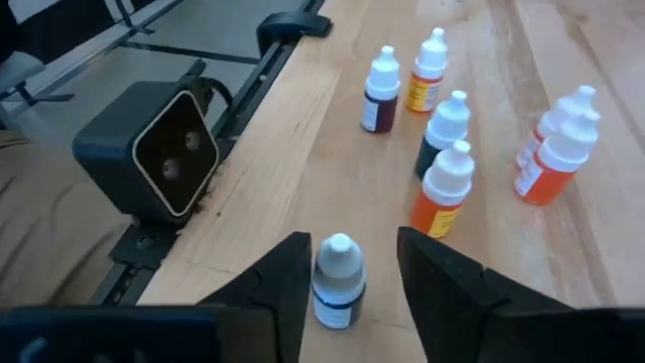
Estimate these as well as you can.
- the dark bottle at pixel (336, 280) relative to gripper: 7 mm to the left, 6 mm down and 15 mm back
